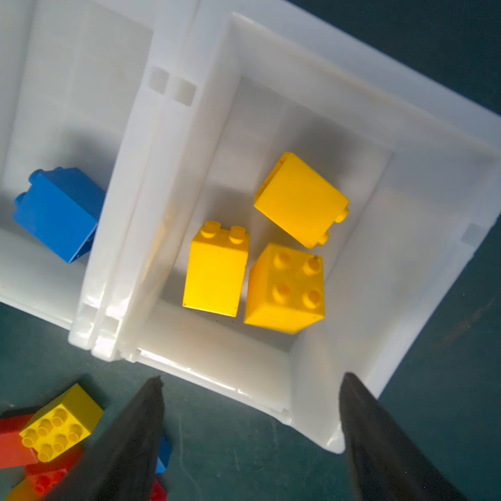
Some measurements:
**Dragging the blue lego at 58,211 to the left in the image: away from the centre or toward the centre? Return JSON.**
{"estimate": "away from the centre"}

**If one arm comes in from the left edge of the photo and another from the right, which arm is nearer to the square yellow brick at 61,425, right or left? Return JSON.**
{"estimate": "left"}

